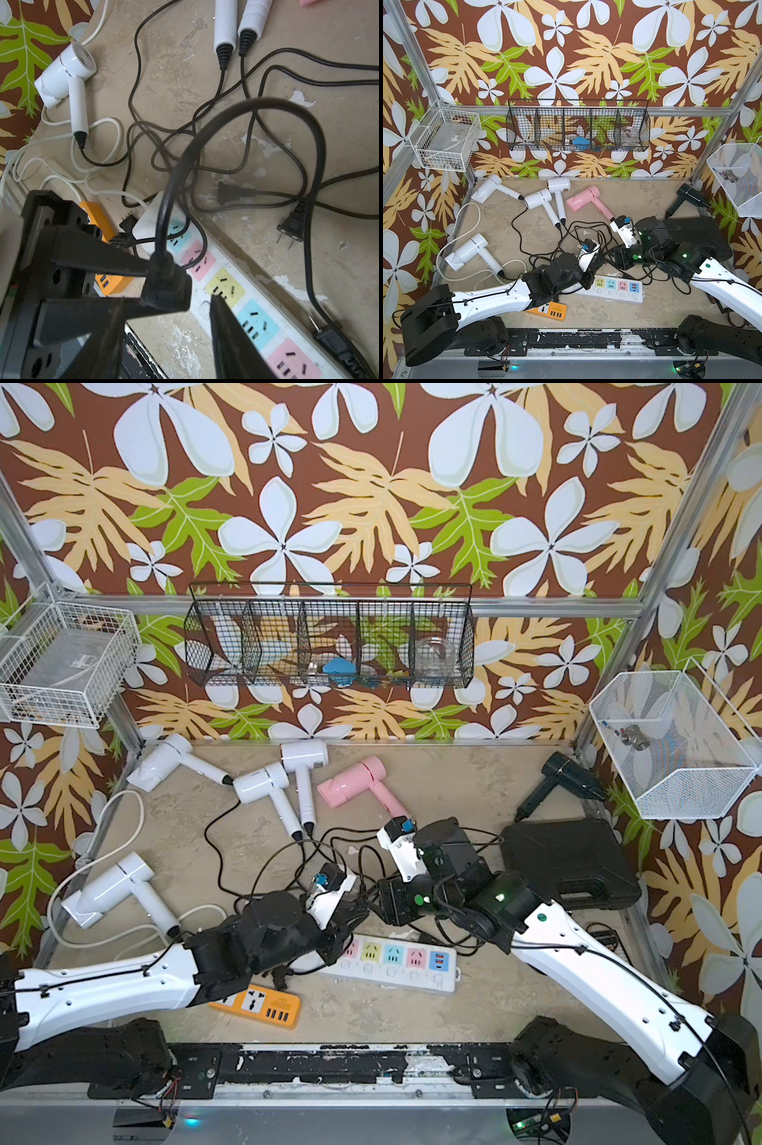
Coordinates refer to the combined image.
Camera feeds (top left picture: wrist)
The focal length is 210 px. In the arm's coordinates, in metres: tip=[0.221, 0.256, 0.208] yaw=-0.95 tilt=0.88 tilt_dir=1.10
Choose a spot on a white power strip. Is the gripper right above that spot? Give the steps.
White power strip: at (202, 305)
Where the gripper would land: (240, 279)
Gap right in the image ≈ -0.046 m
Gap up in the image ≈ -0.030 m
Image right, in the arm's axes = (cos(yaw), sin(yaw)) = (cos(-0.95), sin(-0.95)) = (0.582, -0.813)
Image up, in the arm's axes = (-sin(yaw), cos(yaw)) = (0.813, 0.582)
Move = gap right × image right + gap up × image up = -0.046 × (0.582, -0.813) + (-0.030) × (0.813, 0.582) = (-0.051, 0.020) m
Target = tip + move = (0.221, 0.256) + (-0.051, 0.020) = (0.170, 0.276) m
Distance to move = √((-0.051)² + 0.020²) = 0.055 m
Lined up (within 0.02 m)? 0.055 ≥ 0.02, so no
